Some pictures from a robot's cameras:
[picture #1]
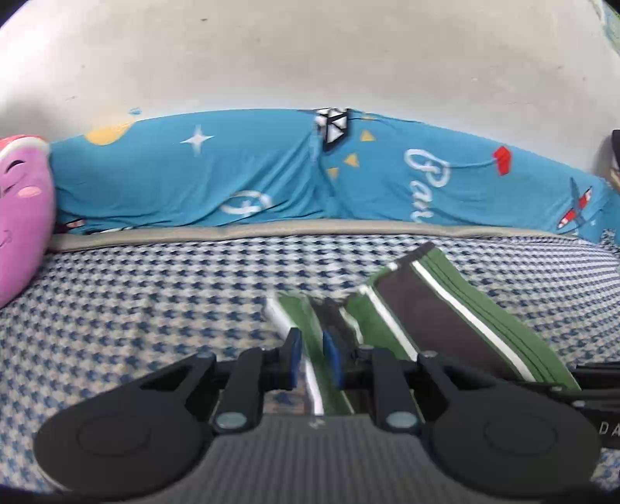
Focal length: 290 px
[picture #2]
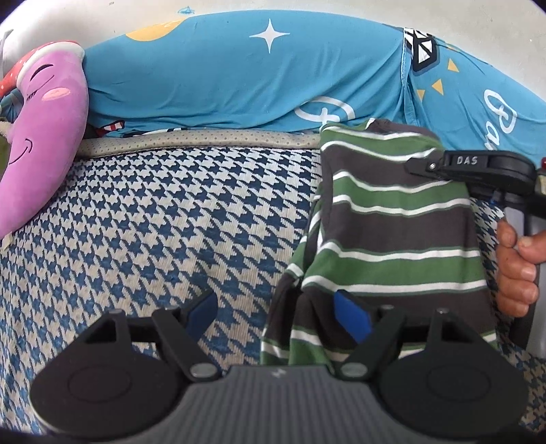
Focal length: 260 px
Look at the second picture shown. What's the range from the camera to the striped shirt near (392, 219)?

About 205 millimetres

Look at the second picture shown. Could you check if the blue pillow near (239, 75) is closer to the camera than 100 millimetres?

Nope

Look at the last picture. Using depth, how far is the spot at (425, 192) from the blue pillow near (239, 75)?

About 262 millimetres

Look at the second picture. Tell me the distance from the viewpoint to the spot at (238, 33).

About 249 millimetres

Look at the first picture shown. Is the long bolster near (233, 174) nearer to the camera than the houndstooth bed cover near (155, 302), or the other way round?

The houndstooth bed cover

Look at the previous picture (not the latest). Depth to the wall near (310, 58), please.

About 407 millimetres

